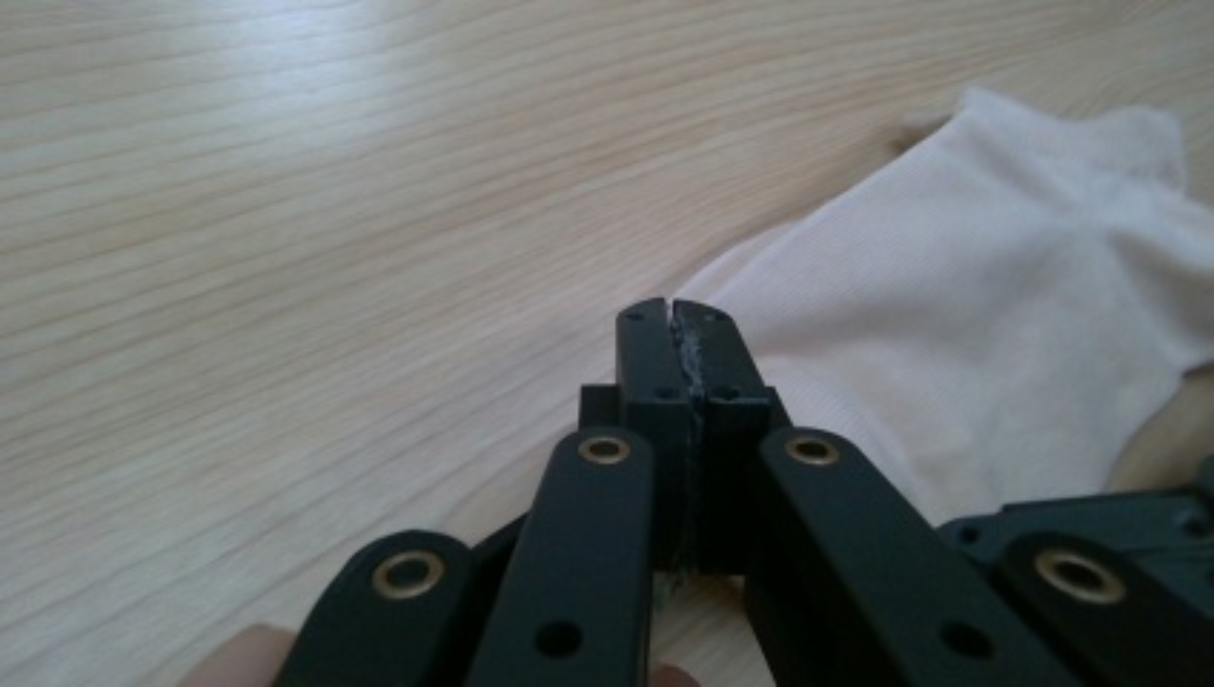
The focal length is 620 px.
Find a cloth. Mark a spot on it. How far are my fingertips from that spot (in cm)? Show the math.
Where the fingertips would meet: at (660, 384), depth ≈ 11.4 cm
Cloth: at (972, 313), depth ≈ 14.7 cm
Ahead = object depth - fingertip depth = 14.7 - 11.4 = 3.3 cm
Right of the fingertips ≈ 7.7 cm
Down from the fingertips ≈ -1.5 cm
Distance = √(ahead² + right² + down²) = √(3.3² + 7.7² + (-1.5)²) = 8.5 cm
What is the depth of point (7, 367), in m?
0.094
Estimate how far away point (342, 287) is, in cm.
11.5
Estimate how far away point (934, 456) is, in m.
0.118
